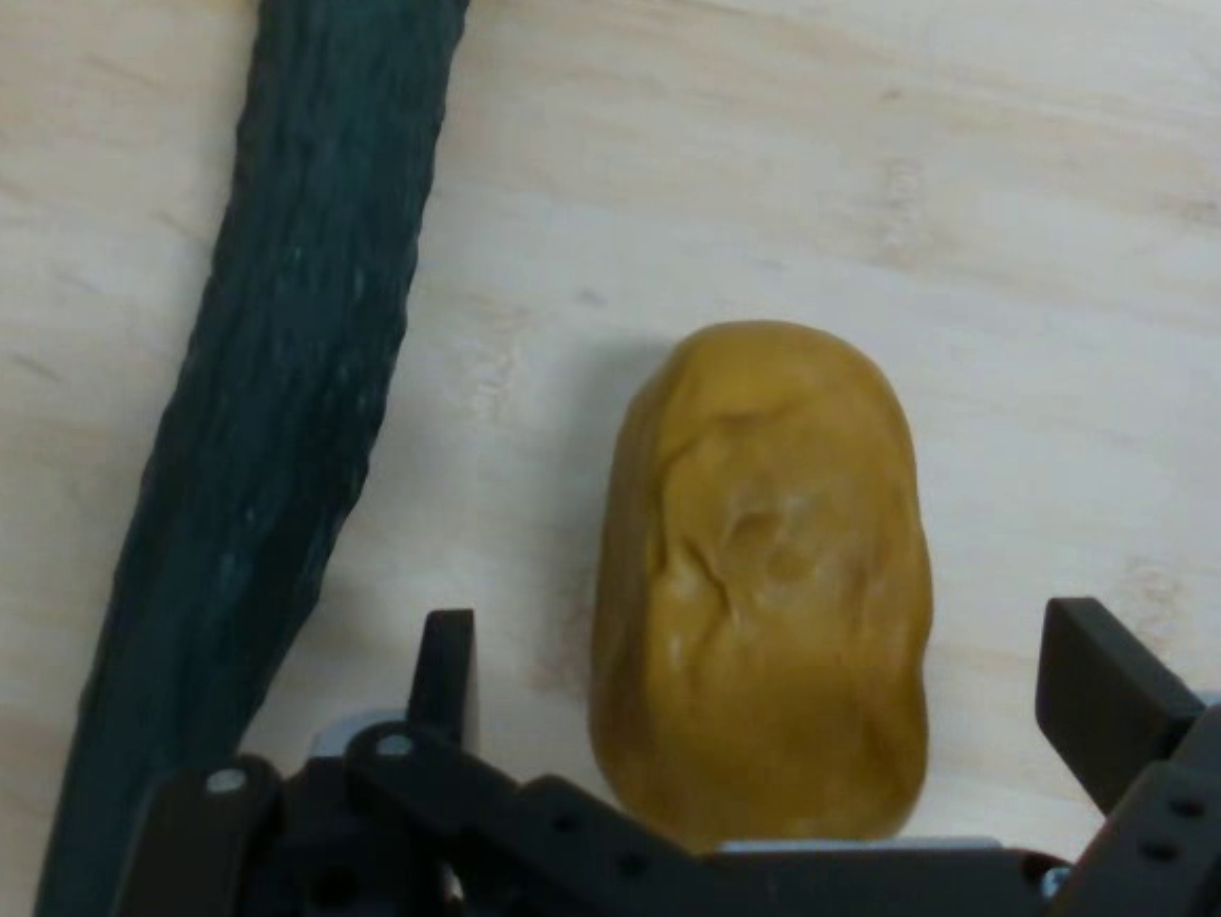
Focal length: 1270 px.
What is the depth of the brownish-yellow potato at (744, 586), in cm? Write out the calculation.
Physical size ~ 5.3 cm
Edge pixels: (596, 586), (932, 586)
Size in pixels = 932 - 596 = 336 px
Depth = focal length * physical size / size in pixels = 1270 * 5.3 / 336 = 20.0 cm
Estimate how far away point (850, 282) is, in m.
0.250
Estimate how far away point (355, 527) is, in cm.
23.1
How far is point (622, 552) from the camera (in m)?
0.203
